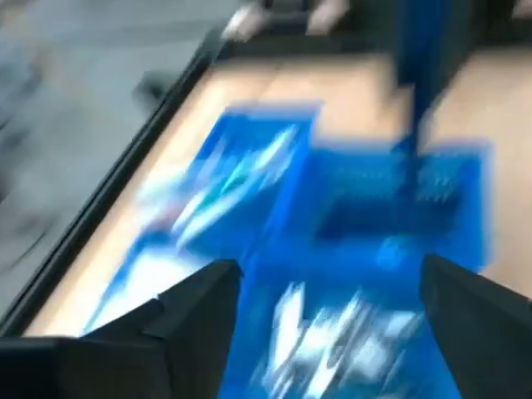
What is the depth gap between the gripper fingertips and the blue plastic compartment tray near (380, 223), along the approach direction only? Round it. About 21cm, forward only.
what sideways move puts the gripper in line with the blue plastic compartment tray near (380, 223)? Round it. Maybe 7cm to the right.
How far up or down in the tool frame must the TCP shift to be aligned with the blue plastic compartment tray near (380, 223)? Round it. It's 8cm down.
